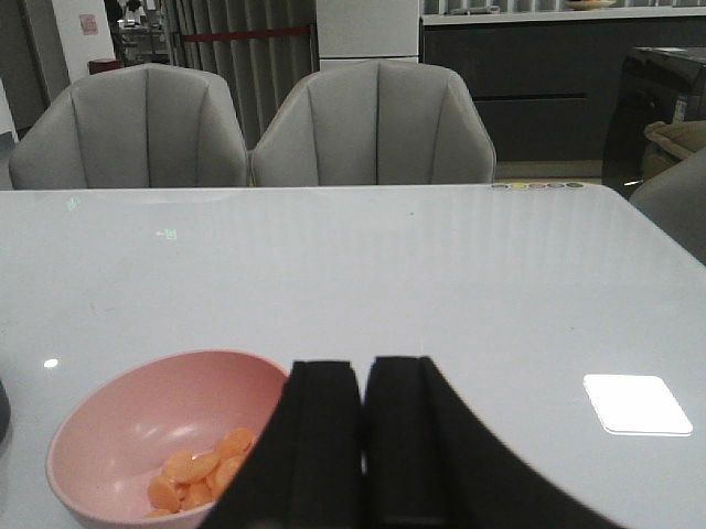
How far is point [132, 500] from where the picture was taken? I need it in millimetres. I'd estimate 311 millimetres.
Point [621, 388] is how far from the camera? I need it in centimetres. Its depth is about 40.2 centimetres.
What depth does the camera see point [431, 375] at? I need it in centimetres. Close to 10.7 centimetres.
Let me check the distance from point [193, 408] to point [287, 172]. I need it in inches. Best guess: 30.9 inches.
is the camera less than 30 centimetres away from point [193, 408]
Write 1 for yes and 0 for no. 0
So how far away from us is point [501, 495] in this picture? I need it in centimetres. Approximately 6.9 centimetres.
